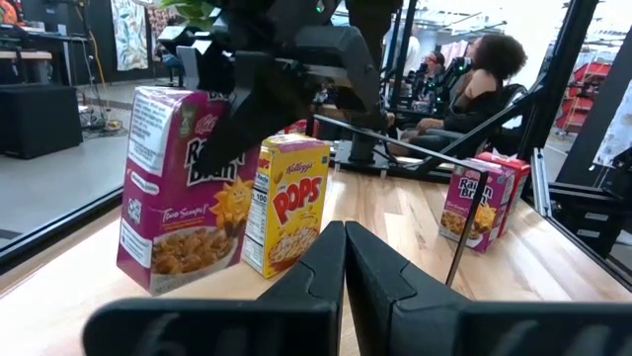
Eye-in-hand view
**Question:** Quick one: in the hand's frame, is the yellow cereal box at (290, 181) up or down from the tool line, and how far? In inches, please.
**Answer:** Shift 1.7 in down.

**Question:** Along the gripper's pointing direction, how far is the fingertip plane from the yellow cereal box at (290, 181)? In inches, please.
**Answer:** Something like 6.9 in.

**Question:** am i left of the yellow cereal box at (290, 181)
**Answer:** No.

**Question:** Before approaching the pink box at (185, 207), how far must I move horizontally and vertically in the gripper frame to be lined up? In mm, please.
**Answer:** It's 94 mm to the left and 29 mm down in the gripper's frame.

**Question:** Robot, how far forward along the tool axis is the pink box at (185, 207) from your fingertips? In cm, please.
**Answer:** Looks like 8.7 cm.

